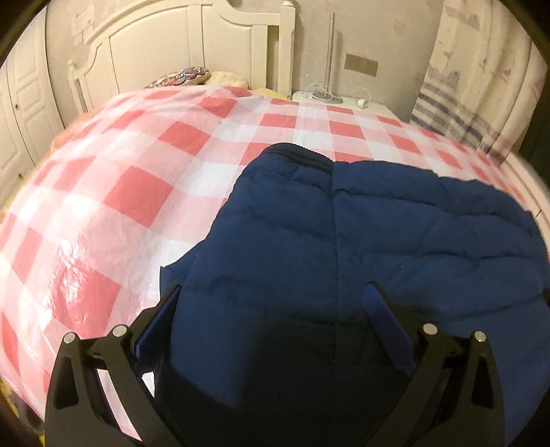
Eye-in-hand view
- Please report the distance between the lens and the bedside table seen at 344,103.
1. 827 millimeters 2. 1408 millimeters
- 1.
- Please report the distance between the lens and the surface at 356,228.
1. 33 millimeters 2. 130 millimeters 3. 66 millimeters 4. 17 millimeters
- 2.
- Please report the distance between the lens and the navy padded jacket seen at 361,247.
1. 395 millimeters 2. 122 millimeters 3. 181 millimeters 4. 268 millimeters
- 2.
- Please report the distance between the lens and the surface at 278,162.
1. 110 millimeters 2. 168 millimeters 3. 386 millimeters 4. 254 millimeters
- 2.
- Please report the distance between the lens and the red-and-white checked bed cover seen at 113,192.
1. 265 millimeters 2. 160 millimeters
- 2.
- Please report the distance between the lens and the surface at 174,282.
1. 117 millimeters 2. 240 millimeters
- 1.
- Which would the camera see as farther away: the surface at 234,289 or the surface at 320,64?
1. the surface at 234,289 2. the surface at 320,64
- 2.
- The surface at 222,171 is how far from the camera?
1. 35 millimeters 2. 124 millimeters 3. 233 millimeters 4. 66 millimeters
- 3.
